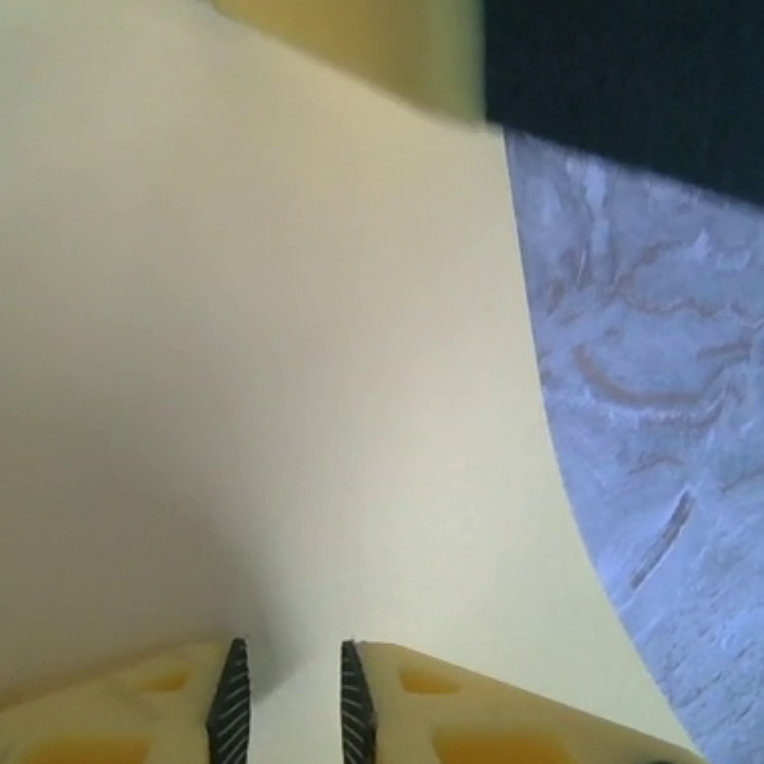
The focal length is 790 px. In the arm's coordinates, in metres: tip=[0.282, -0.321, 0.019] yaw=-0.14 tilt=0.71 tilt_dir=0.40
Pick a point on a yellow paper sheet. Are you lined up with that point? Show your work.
Yellow paper sheet: pixel (157, 306)
Going straight down, the gripper lands at: (262, 666)
Offset right in the image: about -0.014 m
Offset up in the image: about 0.044 m
Image right, in the arm's axes = (cos(yaw), sin(yaw)) = (cos(-0.14), sin(-0.14)) = (0.990, -0.140)
Image up, in the arm's axes = (-sin(yaw), cos(yaw)) = (0.140, 0.990)
Move = offset right * image right + offset up * image up = -0.014 * (0.990, -0.140) + 0.044 * (0.140, 0.990) = (-0.008, 0.046) m
Target = tip + move = (0.282, -0.321) + (-0.008, 0.046) = (0.274, -0.275) m
Length of the move = sqrt((-0.008)^2 + 0.046^2) = 0.047 m
Lined up (within 0.02 m)? 0.047 >= 0.02, so no
